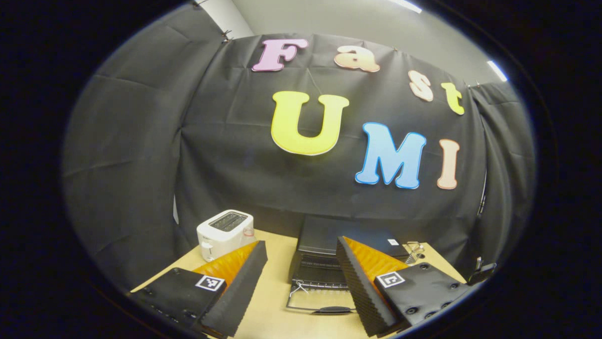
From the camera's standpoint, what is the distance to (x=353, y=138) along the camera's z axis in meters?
0.679

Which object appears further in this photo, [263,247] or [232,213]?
[232,213]

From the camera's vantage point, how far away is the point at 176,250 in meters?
0.637

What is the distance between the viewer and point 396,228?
0.685 meters

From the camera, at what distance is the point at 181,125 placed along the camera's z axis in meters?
0.682

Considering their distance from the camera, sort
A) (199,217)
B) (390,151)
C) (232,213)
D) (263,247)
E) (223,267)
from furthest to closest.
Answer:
1. (199,217)
2. (390,151)
3. (232,213)
4. (263,247)
5. (223,267)

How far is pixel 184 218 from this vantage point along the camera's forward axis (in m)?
0.751

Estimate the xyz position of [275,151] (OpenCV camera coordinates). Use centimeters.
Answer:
(-11.4, -9.1, 70.8)

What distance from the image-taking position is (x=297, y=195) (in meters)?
0.723

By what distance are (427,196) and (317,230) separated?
0.652 metres

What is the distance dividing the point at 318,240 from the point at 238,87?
878 millimetres

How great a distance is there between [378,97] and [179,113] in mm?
1041

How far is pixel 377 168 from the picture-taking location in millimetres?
680

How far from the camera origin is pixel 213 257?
389 mm

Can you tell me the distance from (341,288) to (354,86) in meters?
0.959

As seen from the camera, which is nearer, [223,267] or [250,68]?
[223,267]

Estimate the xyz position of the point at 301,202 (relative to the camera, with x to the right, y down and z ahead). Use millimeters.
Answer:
(0, 172, 725)

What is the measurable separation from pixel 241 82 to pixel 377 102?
2.389ft

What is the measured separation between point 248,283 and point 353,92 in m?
0.841

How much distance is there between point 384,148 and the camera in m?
0.665

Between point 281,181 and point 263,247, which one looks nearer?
point 263,247

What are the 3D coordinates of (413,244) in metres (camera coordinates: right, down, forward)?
(0.535, 0.396, 0.533)

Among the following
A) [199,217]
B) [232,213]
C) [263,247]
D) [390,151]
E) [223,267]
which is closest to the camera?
[223,267]
